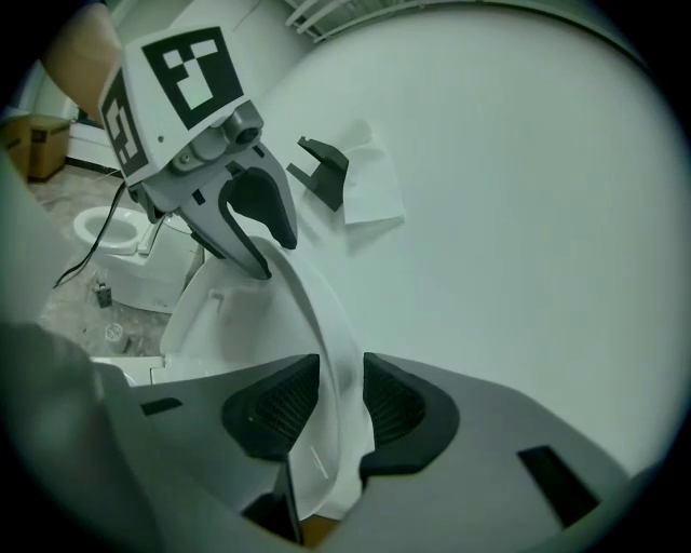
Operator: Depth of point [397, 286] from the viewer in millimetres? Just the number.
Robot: 252
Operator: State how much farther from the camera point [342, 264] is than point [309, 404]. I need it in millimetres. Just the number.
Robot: 225
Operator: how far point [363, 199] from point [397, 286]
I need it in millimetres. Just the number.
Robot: 166
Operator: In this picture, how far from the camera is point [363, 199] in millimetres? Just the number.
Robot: 280
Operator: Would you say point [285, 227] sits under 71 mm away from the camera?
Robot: No
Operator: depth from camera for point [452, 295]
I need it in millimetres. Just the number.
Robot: 204
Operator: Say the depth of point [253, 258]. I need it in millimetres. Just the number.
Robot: 131
